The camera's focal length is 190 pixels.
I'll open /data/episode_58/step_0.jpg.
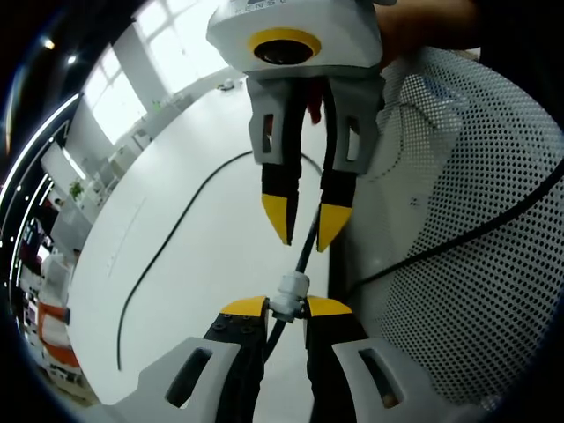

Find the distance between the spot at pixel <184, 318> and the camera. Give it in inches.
8.7
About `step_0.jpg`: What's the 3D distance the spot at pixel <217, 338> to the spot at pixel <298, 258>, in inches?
7.1
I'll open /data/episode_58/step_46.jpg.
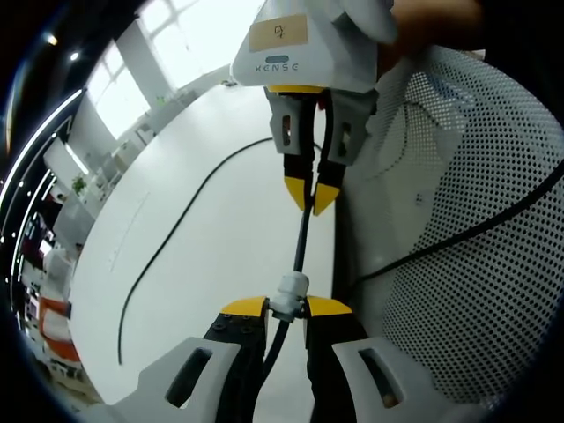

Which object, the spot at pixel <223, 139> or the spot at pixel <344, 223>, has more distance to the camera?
spot at pixel <223, 139>
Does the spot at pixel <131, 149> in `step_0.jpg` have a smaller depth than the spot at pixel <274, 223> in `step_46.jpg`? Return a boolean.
false
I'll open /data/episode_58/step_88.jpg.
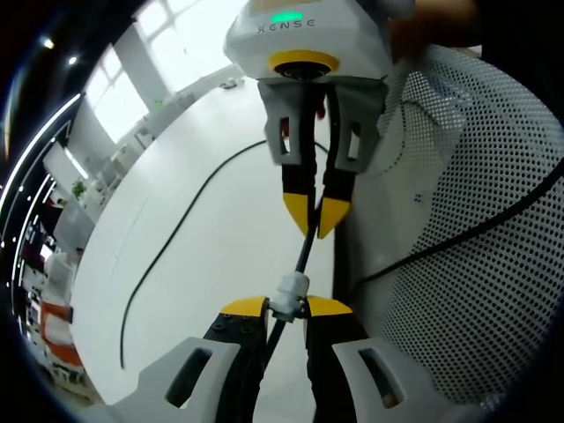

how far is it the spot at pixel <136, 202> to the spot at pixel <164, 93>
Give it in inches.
91.2
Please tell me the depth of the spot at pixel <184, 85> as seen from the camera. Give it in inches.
70.6
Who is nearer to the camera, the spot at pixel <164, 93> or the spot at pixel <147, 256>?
spot at pixel <147, 256>
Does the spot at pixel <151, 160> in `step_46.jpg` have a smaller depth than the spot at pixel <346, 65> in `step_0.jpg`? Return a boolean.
false
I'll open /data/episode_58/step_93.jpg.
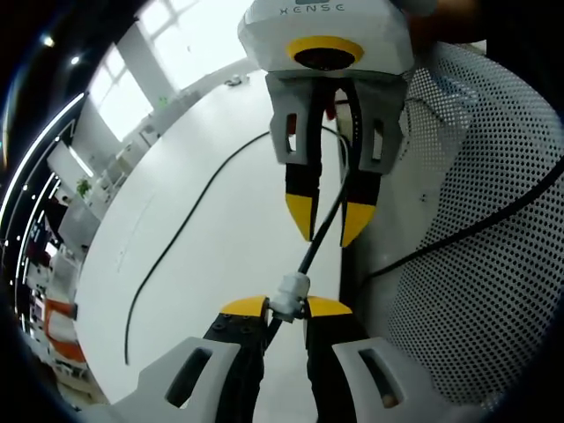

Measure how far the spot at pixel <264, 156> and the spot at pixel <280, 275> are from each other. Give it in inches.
10.4
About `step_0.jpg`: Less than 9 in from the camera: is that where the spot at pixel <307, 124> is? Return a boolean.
false
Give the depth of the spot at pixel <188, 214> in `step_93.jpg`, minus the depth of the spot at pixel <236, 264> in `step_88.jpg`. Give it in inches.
4.3
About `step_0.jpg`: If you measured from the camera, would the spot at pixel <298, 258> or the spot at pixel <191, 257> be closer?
spot at pixel <298, 258>
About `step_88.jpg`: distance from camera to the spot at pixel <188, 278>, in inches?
10.5
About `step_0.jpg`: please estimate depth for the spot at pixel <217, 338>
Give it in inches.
2.5
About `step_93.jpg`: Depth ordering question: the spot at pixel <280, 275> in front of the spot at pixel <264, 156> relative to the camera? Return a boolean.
true
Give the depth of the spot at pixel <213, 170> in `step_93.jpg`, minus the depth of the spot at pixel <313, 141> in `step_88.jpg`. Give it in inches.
12.0
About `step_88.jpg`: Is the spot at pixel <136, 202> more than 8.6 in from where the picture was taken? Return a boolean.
true
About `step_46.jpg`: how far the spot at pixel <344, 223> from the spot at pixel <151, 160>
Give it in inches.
33.4
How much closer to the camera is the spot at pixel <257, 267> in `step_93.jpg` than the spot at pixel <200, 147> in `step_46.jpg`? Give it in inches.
11.5
